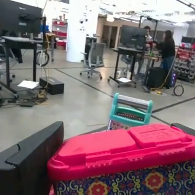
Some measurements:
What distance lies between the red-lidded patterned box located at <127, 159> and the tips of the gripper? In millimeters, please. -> Approx. 43 mm
